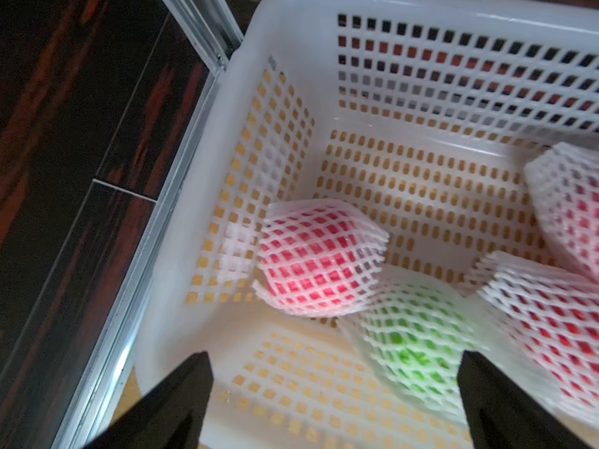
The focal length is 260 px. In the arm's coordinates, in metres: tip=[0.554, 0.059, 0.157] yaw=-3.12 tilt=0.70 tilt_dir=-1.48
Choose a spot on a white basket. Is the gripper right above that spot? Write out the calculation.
White basket: at (310, 0)
Going straight down, the gripper lands at: (338, 321)
Error right in the image ≈ -0.014 m
Error up in the image ≈ 0.194 m
Image right, in the arm's axes = (cos(yaw), sin(yaw)) = (cos(-3.12), sin(-3.12)) = (-1.000, -0.022)
Image up, in the arm's axes = (-sin(yaw), cos(yaw)) = (0.022, -1.000)
Move = error right × image right + error up × image up = -0.014 × (-1.000, -0.022) + 0.194 × (0.022, -1.000) = (0.018, -0.194) m
New position = tip + move = (0.554, 0.059) + (0.018, -0.194) = (0.572, -0.135) m
Length of the move = √(0.018² + (-0.194)²) = 0.195 m
Lined up (within 0.02 m)? 0.195 ≥ 0.02, so no
